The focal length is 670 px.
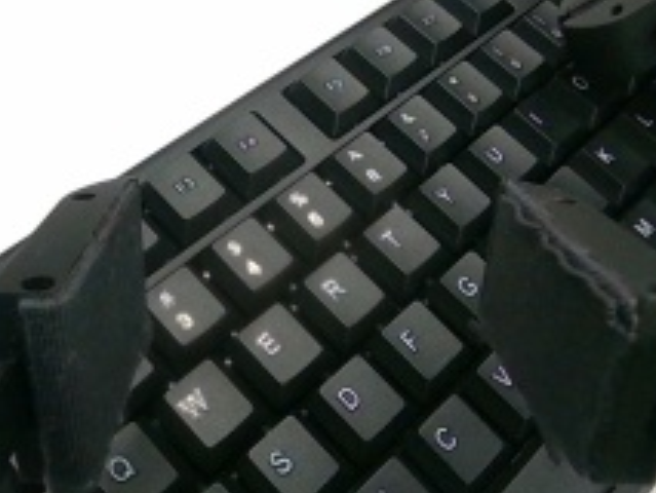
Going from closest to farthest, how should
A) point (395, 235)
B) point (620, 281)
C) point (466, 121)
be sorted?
point (620, 281), point (395, 235), point (466, 121)

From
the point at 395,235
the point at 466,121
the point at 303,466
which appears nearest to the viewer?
the point at 303,466

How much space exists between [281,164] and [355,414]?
2.40 inches

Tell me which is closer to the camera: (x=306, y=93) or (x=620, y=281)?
(x=620, y=281)

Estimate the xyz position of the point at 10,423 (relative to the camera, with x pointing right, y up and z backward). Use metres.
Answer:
(-0.038, -0.021, -0.075)

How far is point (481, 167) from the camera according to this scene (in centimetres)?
16.7

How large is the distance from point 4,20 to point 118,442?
13.7cm

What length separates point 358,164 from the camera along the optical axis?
0.160 metres

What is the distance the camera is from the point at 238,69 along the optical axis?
0.647ft

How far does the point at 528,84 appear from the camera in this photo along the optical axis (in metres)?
0.185

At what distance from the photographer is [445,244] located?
0.158 m

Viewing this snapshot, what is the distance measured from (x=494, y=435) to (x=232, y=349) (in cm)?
5.6

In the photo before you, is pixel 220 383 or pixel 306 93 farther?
pixel 306 93

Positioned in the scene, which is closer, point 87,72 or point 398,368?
point 398,368

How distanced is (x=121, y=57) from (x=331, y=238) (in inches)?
3.54

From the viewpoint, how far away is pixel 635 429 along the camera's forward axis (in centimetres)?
7.6

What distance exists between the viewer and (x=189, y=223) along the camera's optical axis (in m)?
0.145

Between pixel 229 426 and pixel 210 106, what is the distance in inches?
3.87

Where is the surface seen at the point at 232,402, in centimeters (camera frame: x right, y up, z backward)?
(-1.9, -3.0, -12.7)

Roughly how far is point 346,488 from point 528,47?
0.420 feet

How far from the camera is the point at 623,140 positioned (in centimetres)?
18.0

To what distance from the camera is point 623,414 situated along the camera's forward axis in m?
0.075

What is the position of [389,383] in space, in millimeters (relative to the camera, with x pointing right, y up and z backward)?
(12, -28, -137)
